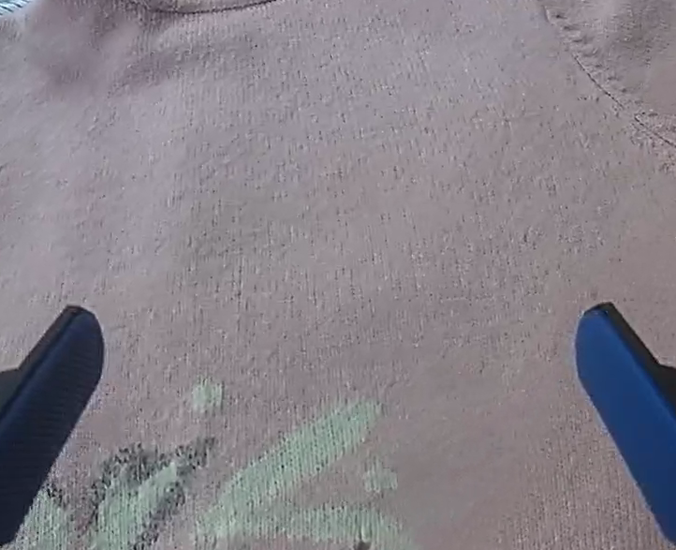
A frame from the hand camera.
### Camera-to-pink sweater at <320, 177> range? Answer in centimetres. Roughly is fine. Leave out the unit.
24

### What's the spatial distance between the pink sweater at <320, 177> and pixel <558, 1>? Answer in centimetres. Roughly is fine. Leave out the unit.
16

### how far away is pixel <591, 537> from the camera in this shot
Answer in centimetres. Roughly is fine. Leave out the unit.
18

